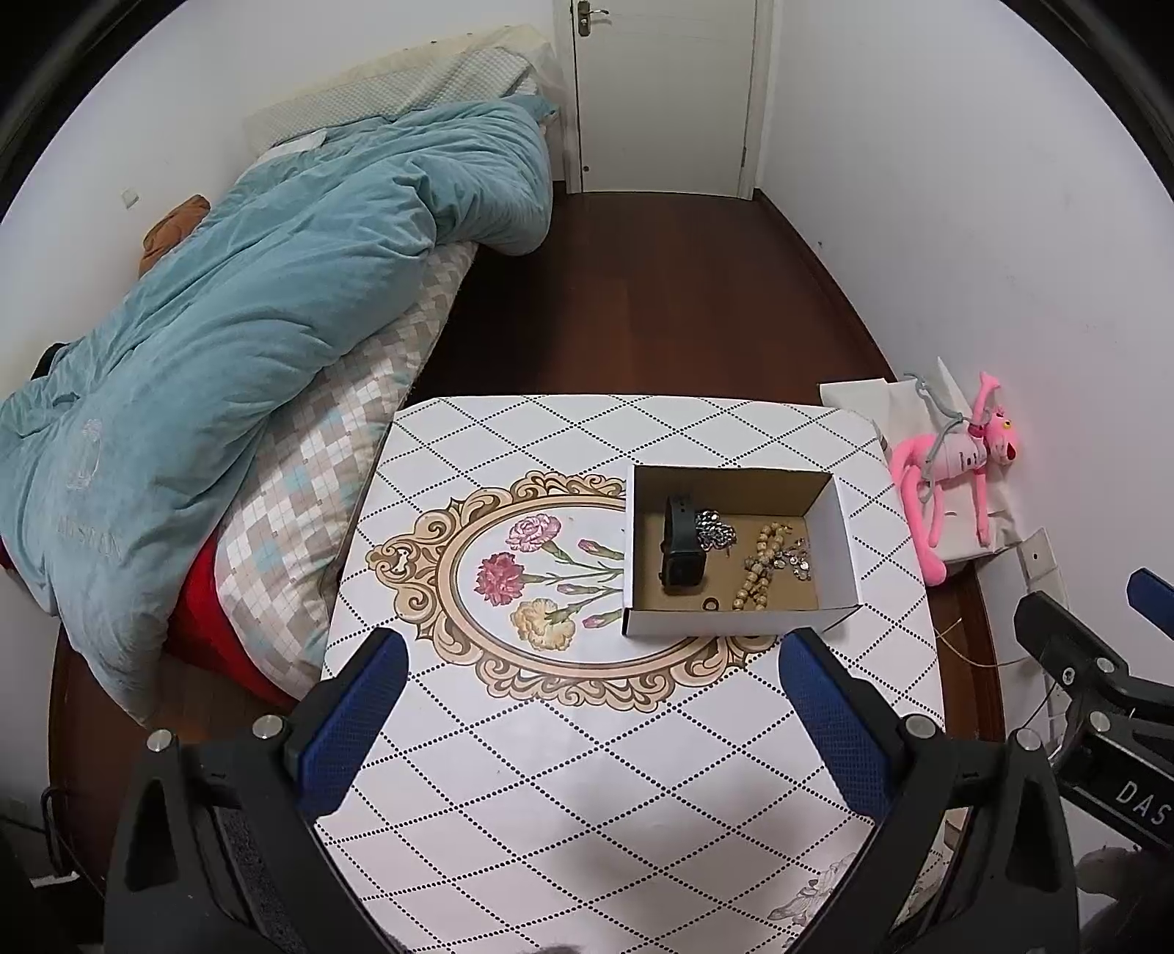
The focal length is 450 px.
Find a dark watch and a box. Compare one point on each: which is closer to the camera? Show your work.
Dark watch: pixel (682, 558), depth ~ 33.6 cm
Box: pixel (752, 498), depth ~ 37.9 cm
Depths: 33.6 < 37.9
Closer: dark watch
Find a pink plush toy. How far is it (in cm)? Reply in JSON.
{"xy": [952, 455], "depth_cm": 65.0}
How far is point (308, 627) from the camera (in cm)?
36.7
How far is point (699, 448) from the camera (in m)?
0.447
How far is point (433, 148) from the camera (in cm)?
84.8
